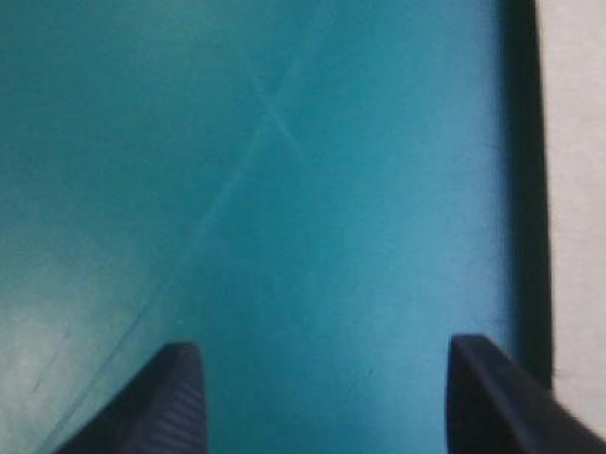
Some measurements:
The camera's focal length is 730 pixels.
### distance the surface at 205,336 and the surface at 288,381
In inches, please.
1.2 in

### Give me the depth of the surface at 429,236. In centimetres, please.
24.7 cm

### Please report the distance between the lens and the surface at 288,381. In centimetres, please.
23.5 cm

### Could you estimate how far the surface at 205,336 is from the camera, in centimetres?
23.9 cm

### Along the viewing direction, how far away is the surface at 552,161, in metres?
0.249 m

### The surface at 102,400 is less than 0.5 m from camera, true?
yes

